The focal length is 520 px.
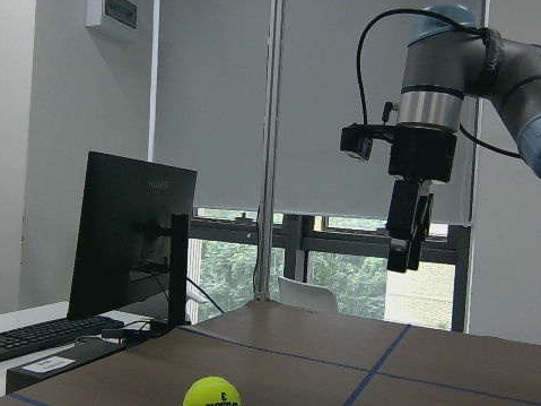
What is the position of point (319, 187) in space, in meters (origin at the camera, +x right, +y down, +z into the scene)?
(0.242, -0.079, 2.621)

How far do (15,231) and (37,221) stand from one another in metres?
0.099

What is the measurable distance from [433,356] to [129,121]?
2.171 m

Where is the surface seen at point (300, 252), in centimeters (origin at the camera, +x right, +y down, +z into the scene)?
(16.5, 27.0, 284.7)

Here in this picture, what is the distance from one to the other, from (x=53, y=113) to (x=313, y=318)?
5.279 ft

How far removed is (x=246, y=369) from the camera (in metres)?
0.850

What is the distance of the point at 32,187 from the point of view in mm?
2181

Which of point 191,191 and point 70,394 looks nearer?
point 70,394

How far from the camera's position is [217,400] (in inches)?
23.31

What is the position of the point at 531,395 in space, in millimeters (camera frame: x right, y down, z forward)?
(409, 301, 831)

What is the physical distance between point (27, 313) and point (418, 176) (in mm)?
1270

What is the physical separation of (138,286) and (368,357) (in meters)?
0.521

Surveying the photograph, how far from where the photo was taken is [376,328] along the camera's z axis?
1183 millimetres

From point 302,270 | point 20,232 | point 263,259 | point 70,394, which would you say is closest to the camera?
point 70,394

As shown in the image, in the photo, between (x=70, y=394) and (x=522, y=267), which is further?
(x=522, y=267)

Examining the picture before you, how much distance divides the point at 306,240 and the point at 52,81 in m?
1.485

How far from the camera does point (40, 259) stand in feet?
7.378

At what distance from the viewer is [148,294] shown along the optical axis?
1211mm

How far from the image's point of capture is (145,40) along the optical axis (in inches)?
111.29

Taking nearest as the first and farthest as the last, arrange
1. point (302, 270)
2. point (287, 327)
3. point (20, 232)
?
point (287, 327) < point (20, 232) < point (302, 270)

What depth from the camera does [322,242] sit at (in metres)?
2.834

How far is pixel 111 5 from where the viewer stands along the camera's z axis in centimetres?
245.6

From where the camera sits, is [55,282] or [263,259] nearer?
[263,259]
